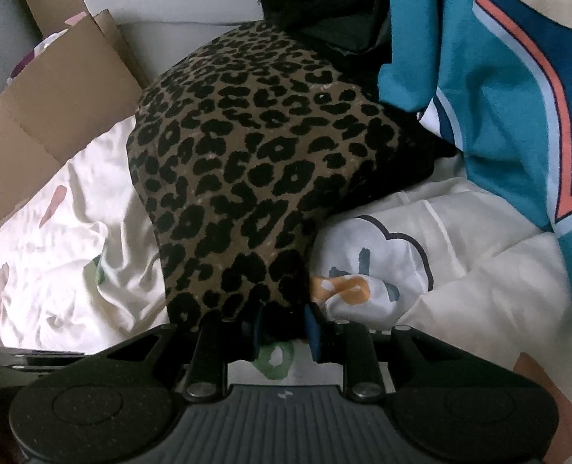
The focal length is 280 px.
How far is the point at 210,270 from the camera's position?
7.08 inches

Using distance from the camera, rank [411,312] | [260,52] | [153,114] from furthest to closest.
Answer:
[260,52], [153,114], [411,312]

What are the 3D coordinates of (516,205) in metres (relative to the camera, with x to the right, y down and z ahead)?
(0.174, -0.023, 0.160)

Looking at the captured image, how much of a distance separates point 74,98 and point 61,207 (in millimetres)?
167

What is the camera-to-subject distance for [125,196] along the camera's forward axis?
0.255m

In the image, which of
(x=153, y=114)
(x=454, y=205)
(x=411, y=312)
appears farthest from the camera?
(x=153, y=114)

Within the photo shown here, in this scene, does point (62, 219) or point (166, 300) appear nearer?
point (166, 300)

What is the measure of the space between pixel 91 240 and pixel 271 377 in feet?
0.749

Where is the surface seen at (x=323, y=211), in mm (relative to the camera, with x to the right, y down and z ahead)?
(23, -13, 174)

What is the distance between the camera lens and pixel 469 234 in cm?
15.8

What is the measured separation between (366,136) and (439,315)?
121 mm

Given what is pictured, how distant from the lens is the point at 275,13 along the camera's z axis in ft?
1.029

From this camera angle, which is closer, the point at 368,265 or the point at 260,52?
the point at 368,265

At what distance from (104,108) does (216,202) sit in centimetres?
32.3

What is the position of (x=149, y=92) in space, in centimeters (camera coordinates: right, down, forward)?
(-14.9, -15.4, 25.3)

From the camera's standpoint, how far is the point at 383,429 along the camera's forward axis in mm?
43

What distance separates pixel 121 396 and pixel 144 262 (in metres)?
0.178

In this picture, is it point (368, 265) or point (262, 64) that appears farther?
point (262, 64)

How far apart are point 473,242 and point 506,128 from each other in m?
0.079

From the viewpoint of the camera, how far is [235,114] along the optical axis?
19.9cm

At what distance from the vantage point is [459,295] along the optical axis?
0.145 m

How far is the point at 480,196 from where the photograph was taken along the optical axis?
0.181 metres

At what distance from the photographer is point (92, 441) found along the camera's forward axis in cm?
3.2
